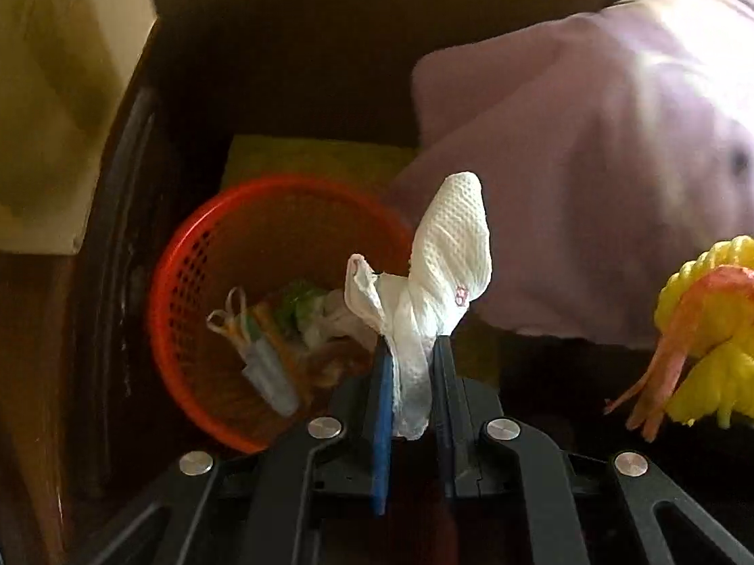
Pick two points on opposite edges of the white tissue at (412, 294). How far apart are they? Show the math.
True span ≈ 4.0 cm
Edges: (347, 267), (462, 316)
Span in pixels = √((462 − 347)² + (316 − 267)²) = 125 px
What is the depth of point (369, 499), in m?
0.064
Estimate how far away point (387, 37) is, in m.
0.374
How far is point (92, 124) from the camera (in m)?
0.183
